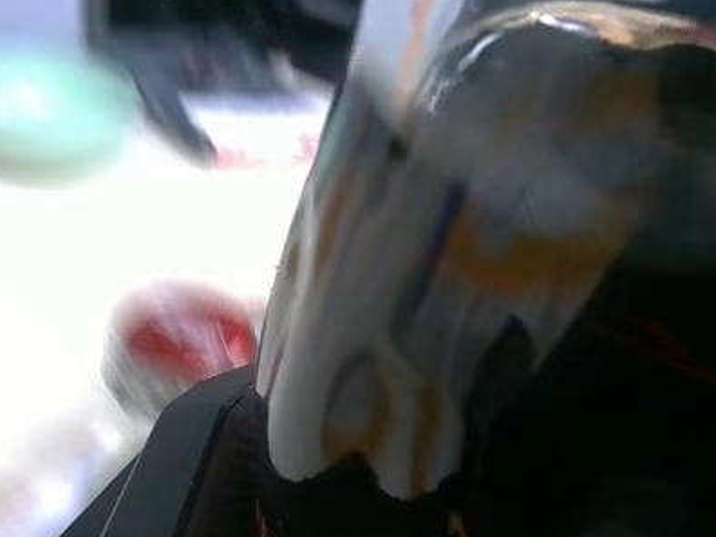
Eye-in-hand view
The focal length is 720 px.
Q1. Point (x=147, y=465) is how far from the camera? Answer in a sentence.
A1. It's roughly 0.068 meters from the lens.

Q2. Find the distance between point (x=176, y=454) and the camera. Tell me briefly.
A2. About 0.069 meters from the camera.

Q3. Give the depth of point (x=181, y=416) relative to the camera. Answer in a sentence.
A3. It's roughly 0.073 meters from the lens.

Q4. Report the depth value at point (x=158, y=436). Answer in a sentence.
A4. Its depth is about 0.071 meters.

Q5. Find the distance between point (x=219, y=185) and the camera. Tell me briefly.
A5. 0.563 meters or so.

